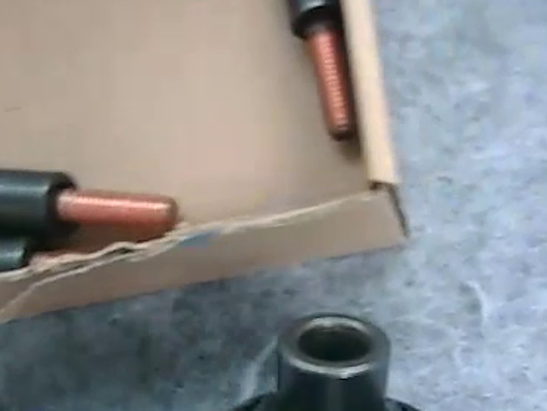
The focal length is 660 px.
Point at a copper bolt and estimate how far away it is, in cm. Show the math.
Location: (324, 39)
Endpoints: (320, 24), (347, 138)
Span in the image = sqrt((347 - 320)^2 + (138 - 24)^2) = 117 px
Real span: about 3.1 cm
Distance from the camera = focal length * real span / span in the image = 660 * 3.1 / 117 = 17.5 cm
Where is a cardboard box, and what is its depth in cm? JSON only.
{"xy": [121, 61], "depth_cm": 19.7}
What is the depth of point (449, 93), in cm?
18.2
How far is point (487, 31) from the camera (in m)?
0.183
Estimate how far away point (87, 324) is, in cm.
18.9
